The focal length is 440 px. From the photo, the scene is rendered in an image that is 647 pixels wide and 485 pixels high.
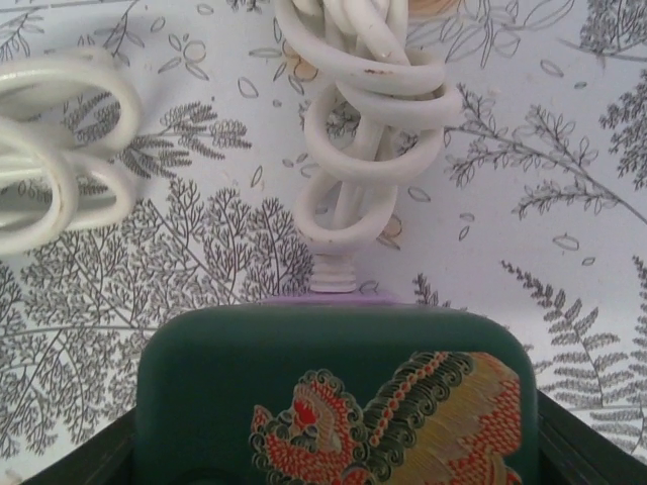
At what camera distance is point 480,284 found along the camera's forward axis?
14.2cm

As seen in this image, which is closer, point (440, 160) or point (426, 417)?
point (426, 417)

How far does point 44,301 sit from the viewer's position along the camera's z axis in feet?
0.502

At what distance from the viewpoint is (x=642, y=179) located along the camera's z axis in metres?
0.140

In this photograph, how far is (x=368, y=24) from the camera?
4.49 inches

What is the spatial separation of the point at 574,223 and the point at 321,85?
0.317ft

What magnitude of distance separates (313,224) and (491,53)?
8.5 centimetres

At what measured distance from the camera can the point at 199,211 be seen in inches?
5.92

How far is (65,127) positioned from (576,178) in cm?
17.1

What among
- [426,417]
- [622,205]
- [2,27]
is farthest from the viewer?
[2,27]

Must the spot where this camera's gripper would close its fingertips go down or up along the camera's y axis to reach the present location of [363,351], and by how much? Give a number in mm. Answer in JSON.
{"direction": "up", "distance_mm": 20}

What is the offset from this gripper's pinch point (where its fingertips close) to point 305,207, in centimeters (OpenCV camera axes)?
(-1.0, -4.6, 4.8)

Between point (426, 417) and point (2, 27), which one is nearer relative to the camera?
point (426, 417)

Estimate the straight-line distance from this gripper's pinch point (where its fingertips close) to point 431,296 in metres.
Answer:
0.060

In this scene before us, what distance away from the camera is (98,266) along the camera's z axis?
0.152 m

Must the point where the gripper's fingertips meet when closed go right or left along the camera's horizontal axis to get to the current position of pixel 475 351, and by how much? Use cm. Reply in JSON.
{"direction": "right", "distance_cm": 1.6}

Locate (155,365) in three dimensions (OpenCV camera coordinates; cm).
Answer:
(-2.4, 1.8, 6.2)

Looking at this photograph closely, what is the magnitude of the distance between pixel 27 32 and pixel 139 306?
0.355 ft

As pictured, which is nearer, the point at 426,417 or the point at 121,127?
the point at 426,417

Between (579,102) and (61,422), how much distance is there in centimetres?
20.8

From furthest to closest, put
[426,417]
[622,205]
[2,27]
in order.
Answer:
[2,27] > [622,205] > [426,417]

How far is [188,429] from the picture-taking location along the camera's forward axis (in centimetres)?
6.1

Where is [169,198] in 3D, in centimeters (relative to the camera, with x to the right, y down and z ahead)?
(-5.3, -1.5, 15.2)

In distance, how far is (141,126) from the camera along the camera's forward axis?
15.4 cm

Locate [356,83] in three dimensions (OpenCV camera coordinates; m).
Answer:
(0.009, -0.043, 0.118)

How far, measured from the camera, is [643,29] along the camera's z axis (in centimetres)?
14.3
